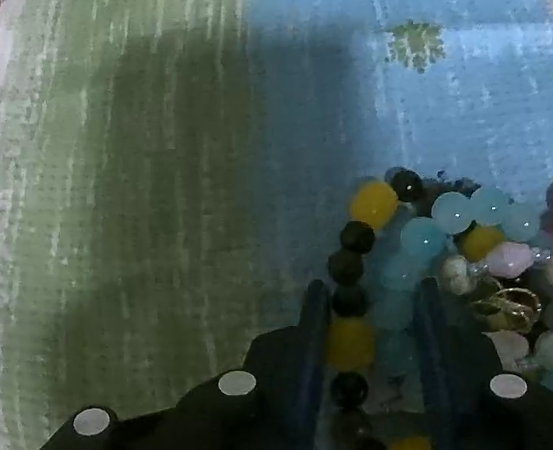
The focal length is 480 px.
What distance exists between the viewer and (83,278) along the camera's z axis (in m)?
0.139

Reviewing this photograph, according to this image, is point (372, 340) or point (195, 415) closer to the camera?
point (195, 415)

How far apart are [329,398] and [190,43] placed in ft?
0.413

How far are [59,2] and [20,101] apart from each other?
0.050 metres

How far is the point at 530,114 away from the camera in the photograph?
13.9 cm

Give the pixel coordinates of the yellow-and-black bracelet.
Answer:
[363,328]

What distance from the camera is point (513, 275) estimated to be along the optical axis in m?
0.119

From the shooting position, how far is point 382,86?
0.148 metres

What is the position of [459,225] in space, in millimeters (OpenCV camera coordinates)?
(50, 0, 126)

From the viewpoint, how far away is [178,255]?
13.9 centimetres

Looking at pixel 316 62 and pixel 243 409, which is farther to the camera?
pixel 316 62

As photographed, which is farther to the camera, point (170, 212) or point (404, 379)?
point (170, 212)

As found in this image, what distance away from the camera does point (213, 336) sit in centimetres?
13.1

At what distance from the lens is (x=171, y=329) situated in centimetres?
13.2

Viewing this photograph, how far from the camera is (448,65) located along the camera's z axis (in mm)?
148

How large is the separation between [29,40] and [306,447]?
182 mm

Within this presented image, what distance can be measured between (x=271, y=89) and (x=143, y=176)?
50 mm

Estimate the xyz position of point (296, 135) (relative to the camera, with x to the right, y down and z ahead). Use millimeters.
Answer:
(6, -28, 147)
